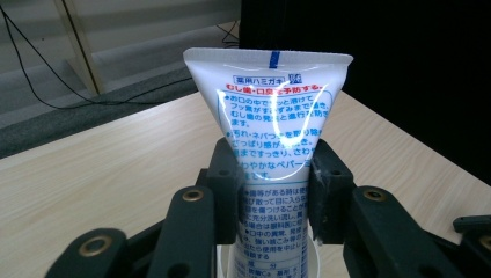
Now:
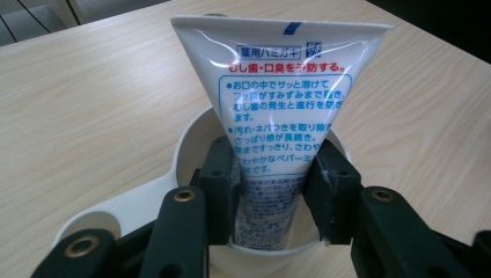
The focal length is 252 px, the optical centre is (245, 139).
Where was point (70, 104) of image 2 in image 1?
[120, 193]
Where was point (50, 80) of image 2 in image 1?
[103, 170]
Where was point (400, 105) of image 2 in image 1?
hidden
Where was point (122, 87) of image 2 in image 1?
[159, 177]
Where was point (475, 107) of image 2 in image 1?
[431, 196]
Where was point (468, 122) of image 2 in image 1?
[425, 210]
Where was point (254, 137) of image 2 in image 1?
moved
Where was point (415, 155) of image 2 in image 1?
hidden
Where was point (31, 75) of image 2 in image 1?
[89, 166]
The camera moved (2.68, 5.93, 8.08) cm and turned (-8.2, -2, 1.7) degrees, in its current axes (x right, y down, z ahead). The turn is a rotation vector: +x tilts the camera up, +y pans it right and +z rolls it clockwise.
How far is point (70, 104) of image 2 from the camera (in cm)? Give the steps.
Same point in image 1: (120, 193)
Lens distortion: small
Without the rotation = (120, 193) rotated by (8.2, 2, -1.7) degrees = (134, 159)
Shift in x = 134 - 70 = 64 px
Pixels from centre = 134 - 245 = -111 px
Depth = (focal length × move right - pixels from centre × move ahead) / shift = (252 × 2.68 - (-111) × 8.08) / 64 = (675.36 - (-896.88)) / 64 = 1572.24 / 64 = 24.6 cm
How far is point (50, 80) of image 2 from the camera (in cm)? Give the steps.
Same point in image 1: (103, 170)
Lens distortion: small
Without the rotation = (103, 170) rotated by (8.2, 2, -1.7) degrees = (116, 137)
Shift in x = 116 - 50 = 66 px
Pixels from centre = 116 - 245 = -129 px
Depth = (focal length × move right - pixels from centre × move ahead) / shift = (252 × 2.68 - (-129) × 8.08) / 66 = (675.36 - (-1042.32)) / 66 = 1717.68 / 66 = 26.0 cm
